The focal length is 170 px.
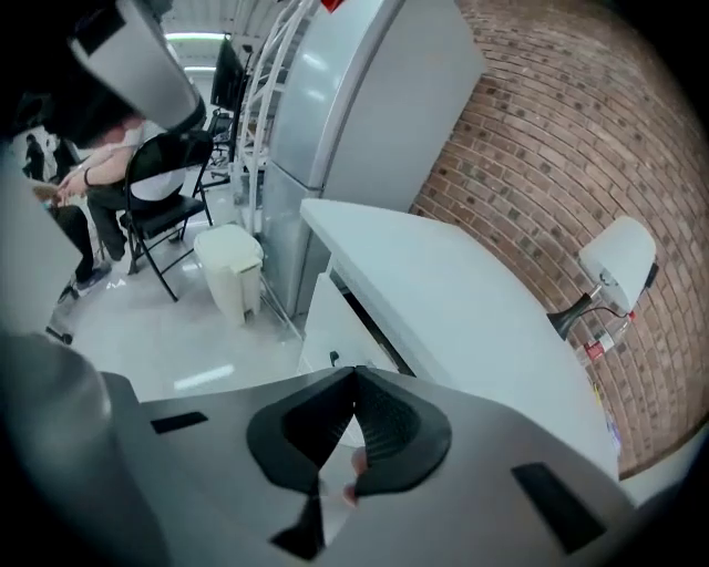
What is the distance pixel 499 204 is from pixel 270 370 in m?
1.221

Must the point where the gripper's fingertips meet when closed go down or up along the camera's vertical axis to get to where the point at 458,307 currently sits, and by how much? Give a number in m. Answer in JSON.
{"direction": "up", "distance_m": 0.029}

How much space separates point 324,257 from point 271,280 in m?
0.403

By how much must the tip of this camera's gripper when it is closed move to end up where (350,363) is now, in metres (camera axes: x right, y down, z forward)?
(0.002, 0.070, 0.134)

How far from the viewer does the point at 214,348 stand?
2.132 feet

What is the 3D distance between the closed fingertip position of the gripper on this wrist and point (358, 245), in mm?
104

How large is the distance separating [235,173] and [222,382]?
1641mm

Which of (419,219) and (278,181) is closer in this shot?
(419,219)

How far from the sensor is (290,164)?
0.463 m

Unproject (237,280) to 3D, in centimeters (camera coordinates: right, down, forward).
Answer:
(-43.3, -0.8, 55.3)

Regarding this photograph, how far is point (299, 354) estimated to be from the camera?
0.792 meters

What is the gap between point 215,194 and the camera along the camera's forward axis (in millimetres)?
1569

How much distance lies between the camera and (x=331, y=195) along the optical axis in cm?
48.0

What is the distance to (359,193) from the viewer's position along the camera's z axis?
1.744ft

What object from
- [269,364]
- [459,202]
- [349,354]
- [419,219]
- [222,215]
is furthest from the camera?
[222,215]

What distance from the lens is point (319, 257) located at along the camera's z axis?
2.175 ft

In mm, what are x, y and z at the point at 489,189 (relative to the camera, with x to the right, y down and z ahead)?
(546, -376, 517)

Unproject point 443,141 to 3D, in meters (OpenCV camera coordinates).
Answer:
(0.377, -0.595, 0.529)

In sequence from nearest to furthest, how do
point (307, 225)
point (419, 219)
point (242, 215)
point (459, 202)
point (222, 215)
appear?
point (419, 219) < point (307, 225) < point (459, 202) < point (242, 215) < point (222, 215)

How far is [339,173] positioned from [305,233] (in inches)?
8.46

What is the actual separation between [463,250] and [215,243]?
0.821 metres

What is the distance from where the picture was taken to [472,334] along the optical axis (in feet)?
0.414

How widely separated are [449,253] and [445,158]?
2.237 feet

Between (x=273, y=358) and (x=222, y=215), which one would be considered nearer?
(x=273, y=358)

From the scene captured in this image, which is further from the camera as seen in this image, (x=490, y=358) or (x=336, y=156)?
(x=336, y=156)

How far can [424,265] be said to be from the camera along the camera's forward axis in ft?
0.604

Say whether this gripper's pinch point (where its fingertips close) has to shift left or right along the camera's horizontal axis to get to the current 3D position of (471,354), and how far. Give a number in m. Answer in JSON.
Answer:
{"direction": "right", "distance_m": 0.098}
